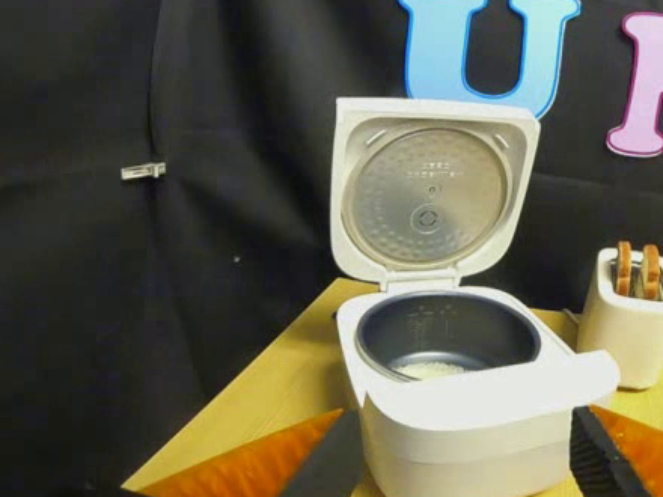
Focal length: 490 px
Q1. Checking: how far is the spot at pixel (401, 226) from my camera right now (cm)? Leave out the unit.
A1. 58.2

Q2. From the camera, how far is the spot at pixel (127, 333) (cm)? Leave out the unit.
A2. 97.7

Q3. How far from the camera would you say the spot at pixel (475, 124) is (cm)? Leave out the unit.
A3. 49.1

Q4. Range to the spot at pixel (413, 309) (cm)? Leave out the unit.
A4. 60.8

